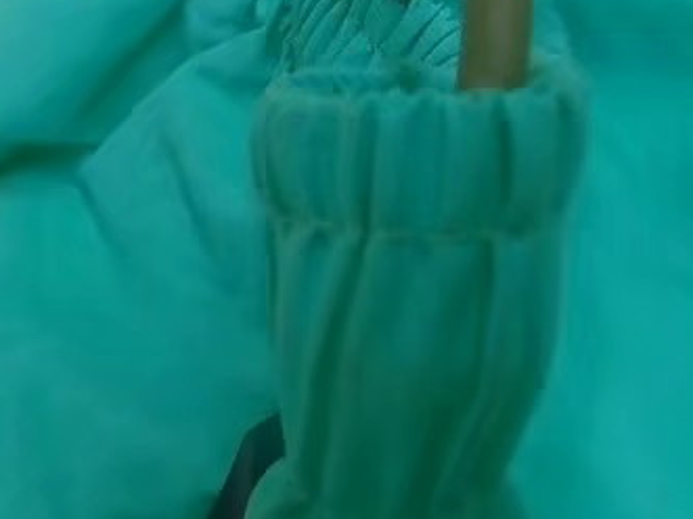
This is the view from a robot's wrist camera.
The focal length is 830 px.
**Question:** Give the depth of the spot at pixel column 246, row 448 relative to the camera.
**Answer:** Approximately 2.7 in.

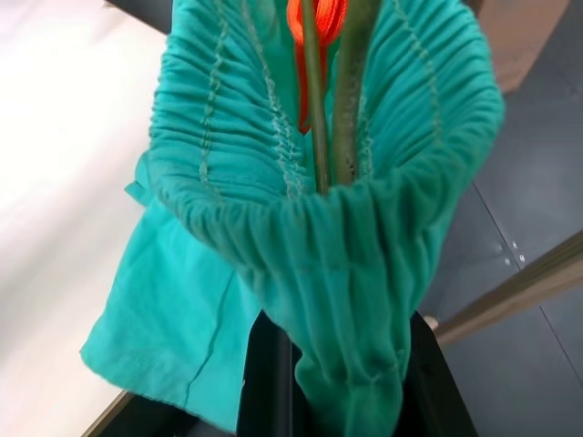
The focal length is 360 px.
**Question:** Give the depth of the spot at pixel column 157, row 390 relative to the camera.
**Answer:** Approximately 8.5 in.

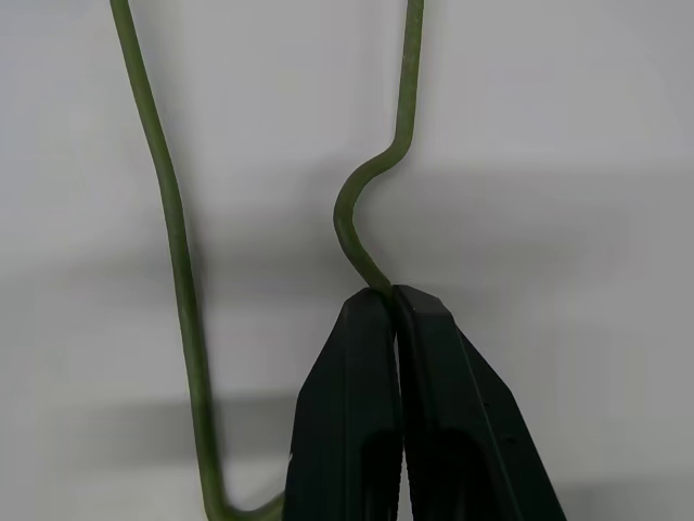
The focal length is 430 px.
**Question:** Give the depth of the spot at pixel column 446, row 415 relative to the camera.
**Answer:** Approximately 2.4 in.

